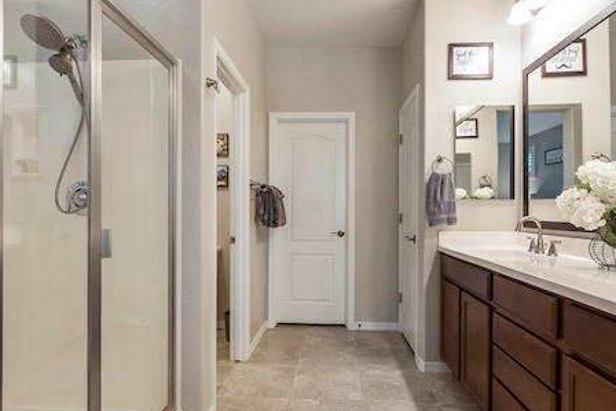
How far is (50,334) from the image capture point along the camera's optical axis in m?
1.48

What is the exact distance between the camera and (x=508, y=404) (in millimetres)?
1611

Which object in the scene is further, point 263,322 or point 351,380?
point 263,322

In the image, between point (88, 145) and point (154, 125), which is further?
point (154, 125)

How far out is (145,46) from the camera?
168cm

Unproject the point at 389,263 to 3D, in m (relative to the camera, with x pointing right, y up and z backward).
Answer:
(0.79, -0.56, -3.57)

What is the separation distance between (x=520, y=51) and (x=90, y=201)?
277 cm

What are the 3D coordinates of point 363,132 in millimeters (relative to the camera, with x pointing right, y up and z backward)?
(541, 703, -3578)

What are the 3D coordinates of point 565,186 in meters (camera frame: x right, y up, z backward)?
(1.46, 0.11, -2.07)

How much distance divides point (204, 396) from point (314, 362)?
1.04 meters

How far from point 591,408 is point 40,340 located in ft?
6.26

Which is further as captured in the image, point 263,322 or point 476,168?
point 263,322

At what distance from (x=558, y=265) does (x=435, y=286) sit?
1.01m

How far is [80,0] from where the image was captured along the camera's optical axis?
136cm

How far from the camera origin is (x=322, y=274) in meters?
3.70

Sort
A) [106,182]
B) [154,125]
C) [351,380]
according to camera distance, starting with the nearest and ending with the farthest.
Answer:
[106,182]
[154,125]
[351,380]

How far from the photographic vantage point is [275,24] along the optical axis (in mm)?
3171

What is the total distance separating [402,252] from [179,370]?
2.15 metres

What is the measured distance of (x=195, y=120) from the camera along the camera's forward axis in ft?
6.39

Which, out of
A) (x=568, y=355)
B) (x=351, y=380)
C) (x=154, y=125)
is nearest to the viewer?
(x=568, y=355)

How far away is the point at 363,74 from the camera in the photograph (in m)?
3.58

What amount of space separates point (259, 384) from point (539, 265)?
1828 mm

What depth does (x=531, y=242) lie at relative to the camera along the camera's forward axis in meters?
2.17
